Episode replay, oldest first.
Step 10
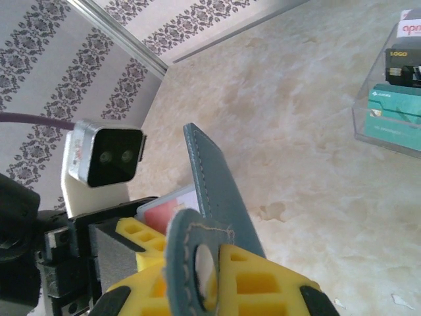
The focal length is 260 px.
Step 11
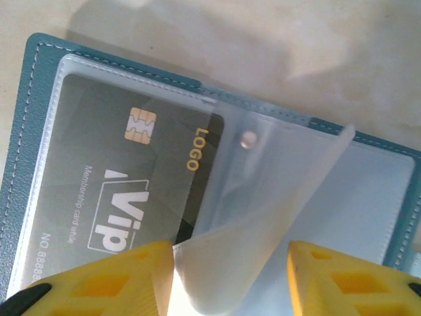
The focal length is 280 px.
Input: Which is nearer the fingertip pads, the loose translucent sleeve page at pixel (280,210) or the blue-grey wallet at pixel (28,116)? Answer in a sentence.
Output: Of the blue-grey wallet at pixel (28,116) and the loose translucent sleeve page at pixel (280,210), the fingertips are closer to the loose translucent sleeve page.
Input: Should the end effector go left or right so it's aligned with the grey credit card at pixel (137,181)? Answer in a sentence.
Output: The lateral correction needed for the grey credit card at pixel (137,181) is to the left.
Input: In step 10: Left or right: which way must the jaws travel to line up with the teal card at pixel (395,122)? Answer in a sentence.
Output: The teal card at pixel (395,122) is positioned to the gripper's right.
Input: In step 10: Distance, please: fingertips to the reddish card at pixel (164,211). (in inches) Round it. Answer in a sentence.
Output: The reddish card at pixel (164,211) sits 3 inches from the gripper's fingertips.
